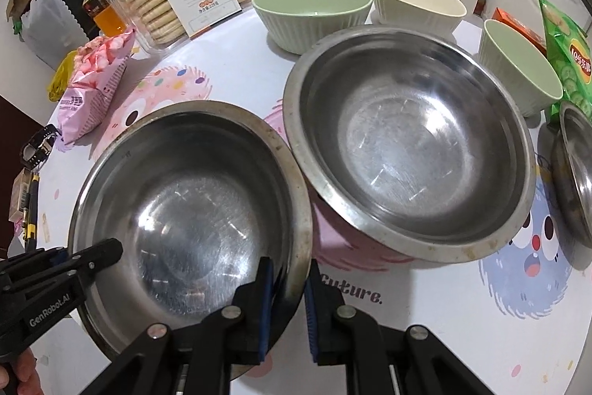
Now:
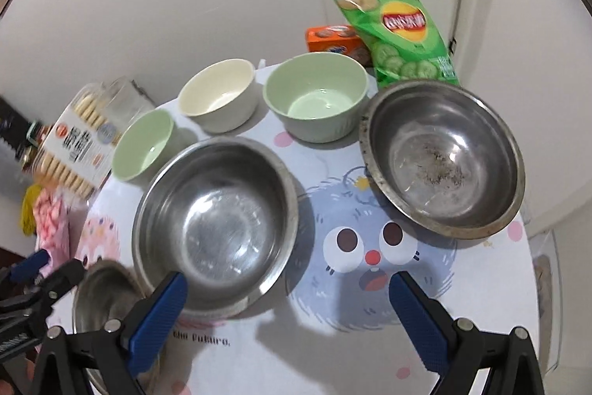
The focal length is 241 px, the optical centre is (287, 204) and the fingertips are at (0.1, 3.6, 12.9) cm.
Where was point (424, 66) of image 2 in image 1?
[586, 104]
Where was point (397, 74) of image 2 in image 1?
[569, 96]
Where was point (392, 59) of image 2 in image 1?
[571, 82]
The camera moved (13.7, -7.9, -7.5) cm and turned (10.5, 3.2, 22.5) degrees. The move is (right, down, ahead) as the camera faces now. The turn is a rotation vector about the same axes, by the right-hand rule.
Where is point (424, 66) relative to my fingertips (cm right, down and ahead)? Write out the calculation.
Match in image 1: (586, 104)
Lens distortion: too large to triangulate
Depth ≈ 20.8 cm
Right of the camera ≈ 15.6 cm
Down from the camera ≈ -15.7 cm
From the fingertips = (right, down, depth) - fingertips = (15.6, -15.7, 20.8) - (0.1, 3.6, 12.9) = (15.5, -19.3, 7.9) cm
Between the fingers? no
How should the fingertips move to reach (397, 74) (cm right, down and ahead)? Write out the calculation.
Match in image 1: (569, 96)
Lens distortion: too large to triangulate
Depth ≈ 22.4 cm
Right of the camera ≈ 12.6 cm
Down from the camera ≈ -14.8 cm
From the fingertips = (right, down, depth) - fingertips = (12.6, -14.8, 22.4) - (0.1, 3.6, 12.9) = (12.5, -18.4, 9.5) cm
Between the fingers? no
